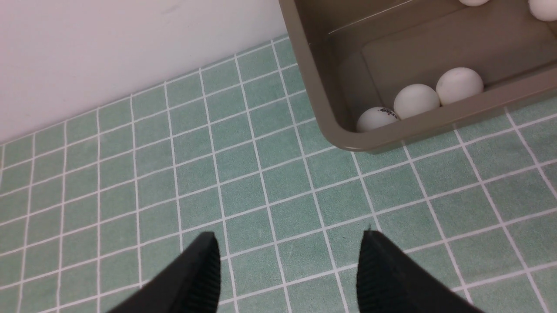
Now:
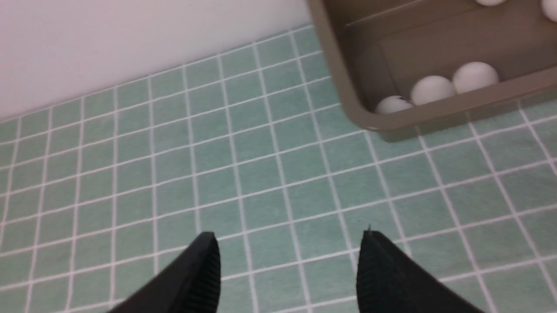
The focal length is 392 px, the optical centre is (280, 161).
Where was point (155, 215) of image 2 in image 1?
[139, 243]
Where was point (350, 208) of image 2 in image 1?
[334, 225]
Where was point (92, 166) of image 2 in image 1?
[76, 194]
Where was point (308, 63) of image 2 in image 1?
[290, 74]
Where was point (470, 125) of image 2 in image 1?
[455, 132]
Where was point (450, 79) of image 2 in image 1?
[433, 87]
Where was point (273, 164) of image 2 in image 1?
[257, 183]
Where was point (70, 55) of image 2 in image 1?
[48, 81]
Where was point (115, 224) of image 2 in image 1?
[99, 254]
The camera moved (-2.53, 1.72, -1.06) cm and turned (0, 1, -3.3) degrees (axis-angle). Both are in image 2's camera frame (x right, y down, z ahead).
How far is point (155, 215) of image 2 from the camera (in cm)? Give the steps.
Same point in image 1: (139, 243)
Lens distortion: small
Without the rotation = (139, 243) rotated by (0, -1, 3.3) degrees = (127, 235)
Shift in x = 127 - 155 = -28 px
Pixels from centre = 127 - 280 = -153 px
Depth = (focal length * move right - pixels from centre * move ahead) / shift = (392 * (-2.53) - (-153) * (-1.06)) / (-28) = (-991.76 - 162.18) / (-28) = -1153.94 / (-28) = 41.2 cm
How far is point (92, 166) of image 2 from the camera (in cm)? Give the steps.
Same point in image 1: (76, 194)
Lens distortion: small
Without the rotation = (76, 194) rotated by (0, -1, 3.3) degrees = (66, 182)
Shift in x = 66 - 92 = -26 px
Pixels from centre = 66 - 280 = -214 px
Depth = (focal length * move right - pixels from centre * move ahead) / shift = (392 * (-2.53) - (-214) * (-1.06)) / (-26) = (-991.76 - 226.84) / (-26) = -1218.6 / (-26) = 46.9 cm
